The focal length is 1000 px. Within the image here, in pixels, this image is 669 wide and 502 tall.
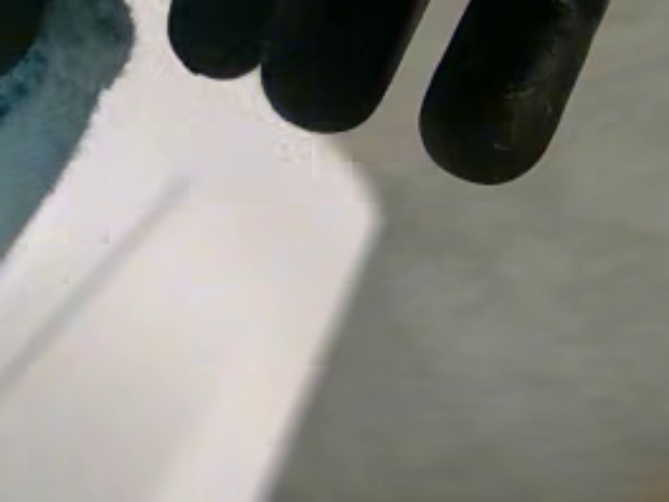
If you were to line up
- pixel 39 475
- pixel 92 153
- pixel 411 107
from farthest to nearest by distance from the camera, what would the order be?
1. pixel 411 107
2. pixel 92 153
3. pixel 39 475

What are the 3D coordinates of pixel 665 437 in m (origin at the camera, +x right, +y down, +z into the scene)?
(0.256, 0.144, 0.851)

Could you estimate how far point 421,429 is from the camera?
35.54 inches

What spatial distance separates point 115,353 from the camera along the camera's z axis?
0.471 metres

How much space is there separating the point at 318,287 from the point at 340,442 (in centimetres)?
31.5

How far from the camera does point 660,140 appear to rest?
741 mm

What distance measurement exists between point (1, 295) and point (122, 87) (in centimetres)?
21.3

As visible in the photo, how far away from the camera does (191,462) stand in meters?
0.474

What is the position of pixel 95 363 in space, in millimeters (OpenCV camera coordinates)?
(-111, 52, 457)

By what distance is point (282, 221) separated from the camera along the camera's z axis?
665 millimetres

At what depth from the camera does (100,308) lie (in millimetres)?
480

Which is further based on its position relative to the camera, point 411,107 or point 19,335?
point 411,107

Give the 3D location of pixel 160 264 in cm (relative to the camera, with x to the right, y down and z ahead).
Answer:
(-9.4, 0.8, 53.6)

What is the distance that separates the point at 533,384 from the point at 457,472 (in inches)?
4.61

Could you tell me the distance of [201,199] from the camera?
0.601 metres

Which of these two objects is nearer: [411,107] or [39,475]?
[39,475]

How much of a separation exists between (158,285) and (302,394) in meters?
0.109

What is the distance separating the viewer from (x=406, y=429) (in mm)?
907

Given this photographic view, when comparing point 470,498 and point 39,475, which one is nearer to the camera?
point 39,475

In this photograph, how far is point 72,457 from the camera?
16.48 inches

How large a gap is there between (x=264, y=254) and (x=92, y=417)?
208mm

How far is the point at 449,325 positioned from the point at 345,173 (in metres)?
0.160

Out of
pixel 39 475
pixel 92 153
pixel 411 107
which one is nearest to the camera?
pixel 39 475
